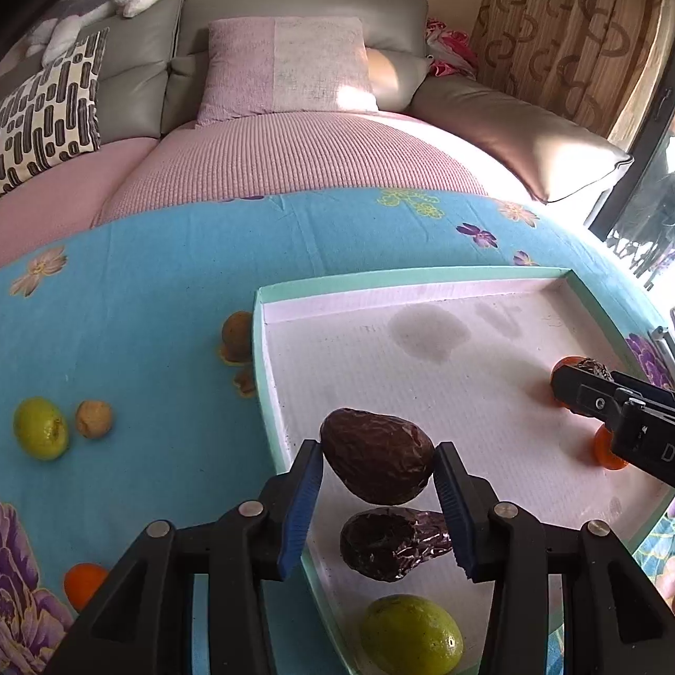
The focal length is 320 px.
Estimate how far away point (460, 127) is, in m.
0.594
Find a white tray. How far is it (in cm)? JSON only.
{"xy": [454, 350], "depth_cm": 21.3}
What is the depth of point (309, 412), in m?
0.169
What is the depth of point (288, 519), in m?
0.074
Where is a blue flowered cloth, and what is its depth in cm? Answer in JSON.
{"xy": [117, 313], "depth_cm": 18.1}
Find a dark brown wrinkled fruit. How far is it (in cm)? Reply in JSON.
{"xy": [382, 456], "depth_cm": 10.6}
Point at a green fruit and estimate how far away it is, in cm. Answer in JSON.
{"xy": [408, 633], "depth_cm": 9.0}
